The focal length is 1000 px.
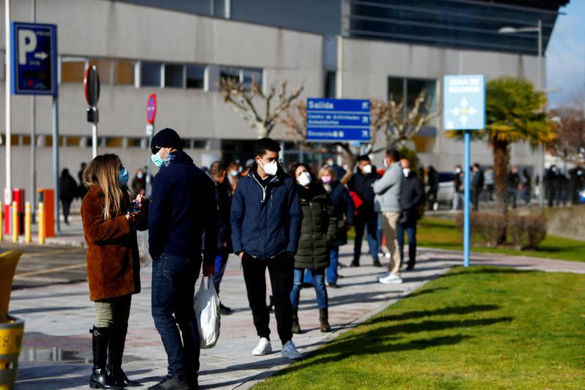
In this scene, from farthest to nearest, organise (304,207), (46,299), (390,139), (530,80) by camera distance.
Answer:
(530,80)
(390,139)
(46,299)
(304,207)

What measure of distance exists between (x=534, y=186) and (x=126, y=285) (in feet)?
170

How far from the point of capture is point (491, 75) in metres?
58.8

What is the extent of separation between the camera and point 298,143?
1779 inches

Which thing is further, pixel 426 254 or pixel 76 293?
pixel 426 254

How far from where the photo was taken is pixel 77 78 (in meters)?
42.4

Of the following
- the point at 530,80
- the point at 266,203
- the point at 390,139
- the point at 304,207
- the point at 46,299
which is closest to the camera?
the point at 266,203

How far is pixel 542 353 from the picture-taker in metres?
9.16

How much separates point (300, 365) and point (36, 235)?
18.2 metres

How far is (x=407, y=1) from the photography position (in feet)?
210

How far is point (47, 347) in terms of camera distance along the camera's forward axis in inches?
374

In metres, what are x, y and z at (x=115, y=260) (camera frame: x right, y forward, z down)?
(-1.32, 7.46, 0.49)

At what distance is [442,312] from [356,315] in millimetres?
1031

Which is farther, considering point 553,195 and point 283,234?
point 553,195

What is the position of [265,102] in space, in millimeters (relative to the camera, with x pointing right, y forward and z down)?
(-1320, 47938, -4436)

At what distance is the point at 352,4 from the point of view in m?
59.3

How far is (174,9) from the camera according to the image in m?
46.8

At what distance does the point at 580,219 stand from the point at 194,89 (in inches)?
714

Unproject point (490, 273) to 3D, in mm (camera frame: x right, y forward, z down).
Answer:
(3328, 16750, 1316)

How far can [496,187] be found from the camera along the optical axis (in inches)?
1115

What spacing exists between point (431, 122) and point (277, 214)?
48.3 m

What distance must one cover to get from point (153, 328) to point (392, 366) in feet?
11.2

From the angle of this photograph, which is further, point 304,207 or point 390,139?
point 390,139
